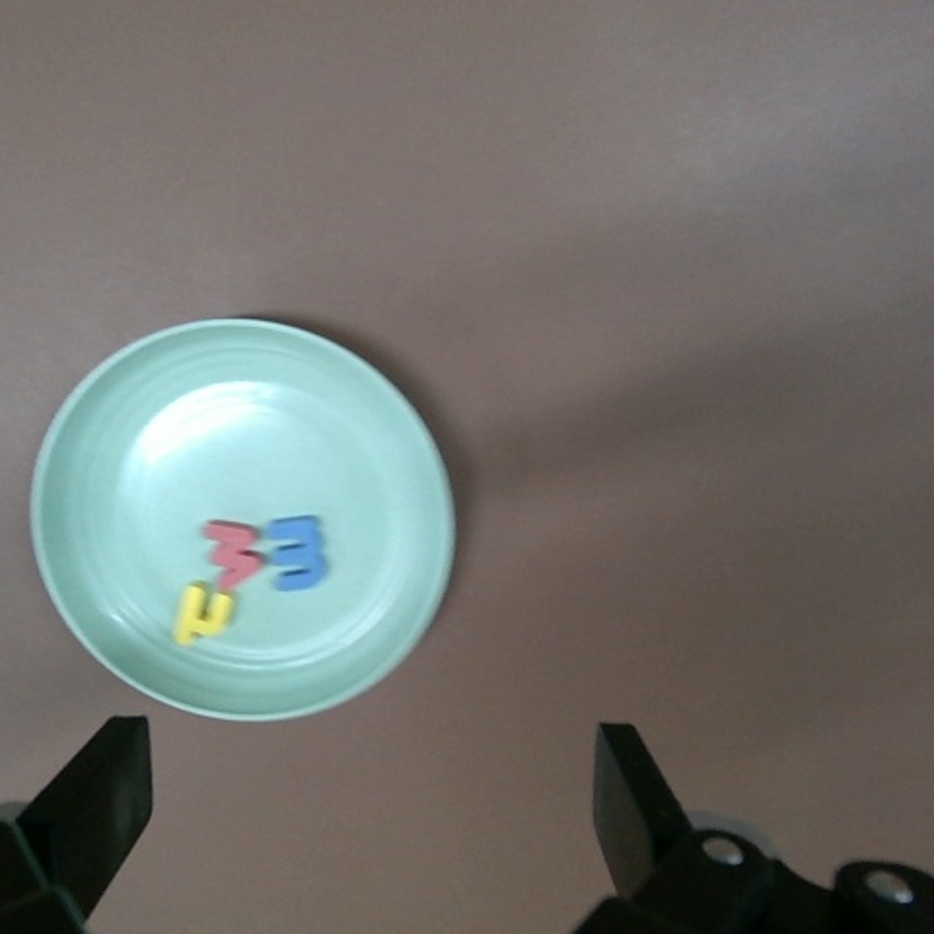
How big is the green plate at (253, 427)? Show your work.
Actual span ≈ 19.9 cm
Edge pixels: (32, 519), (452, 519)
Span in the image = 452 − 32 = 420 px
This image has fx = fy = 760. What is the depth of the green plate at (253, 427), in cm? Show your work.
Depth = focal length × actual span ÷ span in the image = 760 × 19.9 ÷ 420 = 36.0 cm
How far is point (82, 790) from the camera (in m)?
0.120
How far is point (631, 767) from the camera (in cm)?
13.0
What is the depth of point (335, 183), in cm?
35.2
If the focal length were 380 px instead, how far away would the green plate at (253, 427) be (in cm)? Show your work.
Depth = focal length × actual span ÷ span in the image = 380 × 19.9 ÷ 420 = 18.0 cm
